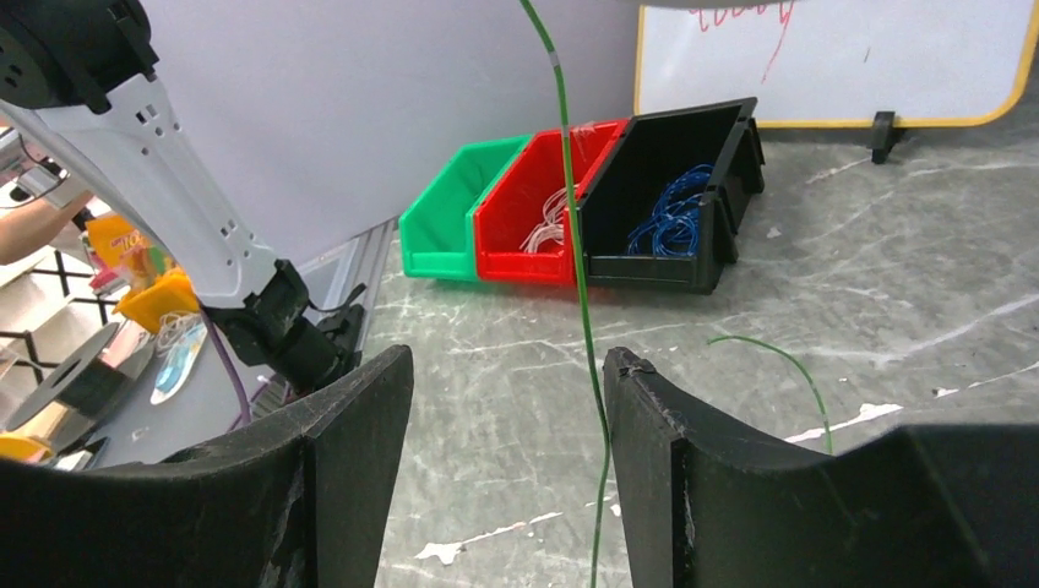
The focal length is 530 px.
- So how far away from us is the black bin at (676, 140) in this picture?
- 508mm.
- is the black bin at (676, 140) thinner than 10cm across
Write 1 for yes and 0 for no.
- 0
